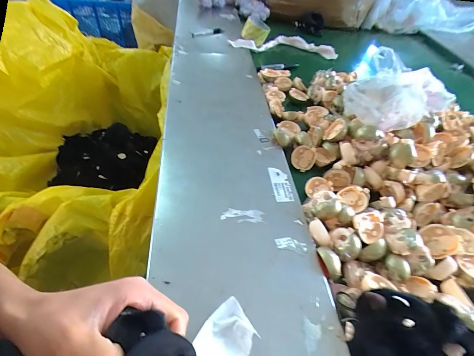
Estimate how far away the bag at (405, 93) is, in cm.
55.0
